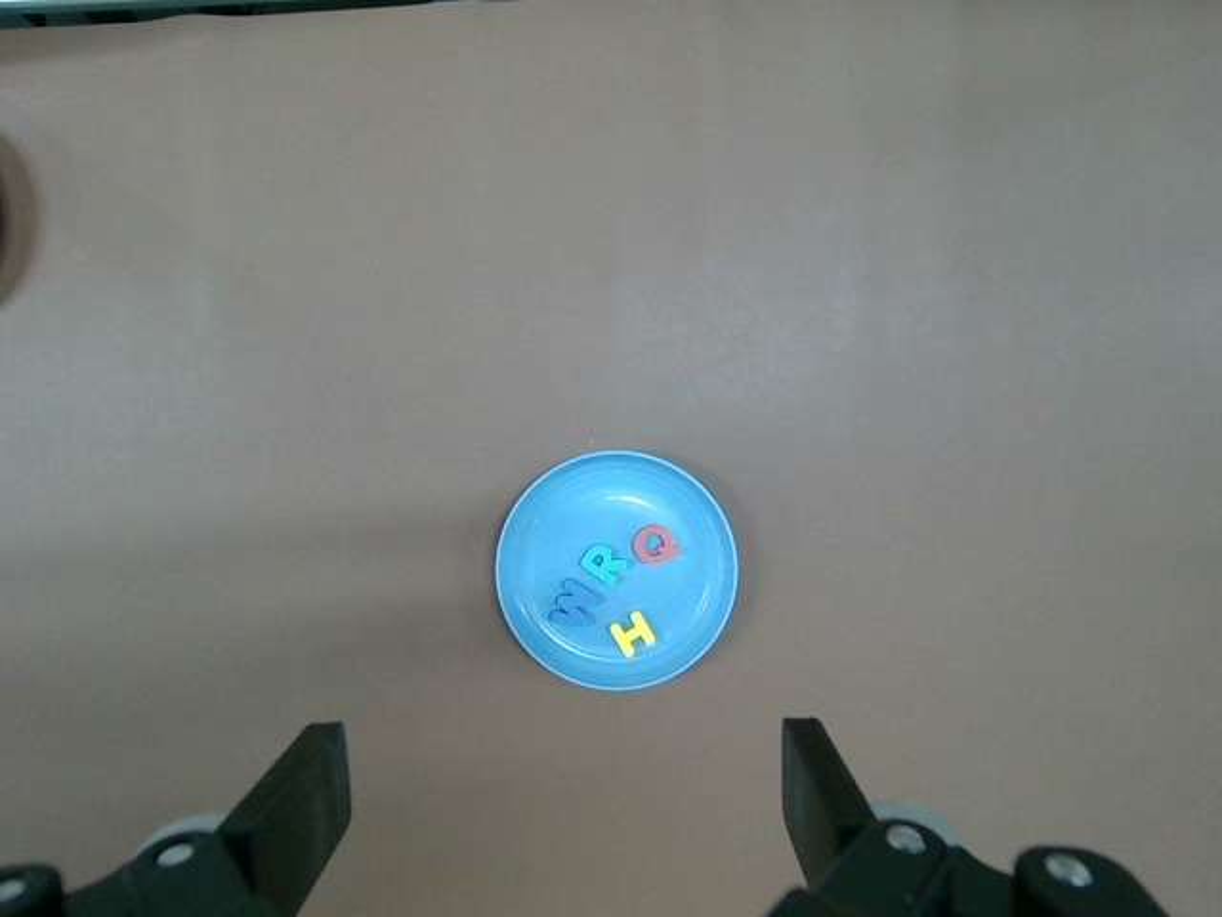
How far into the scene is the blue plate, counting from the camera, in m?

0.621 m

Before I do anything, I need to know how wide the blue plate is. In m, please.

0.197 m

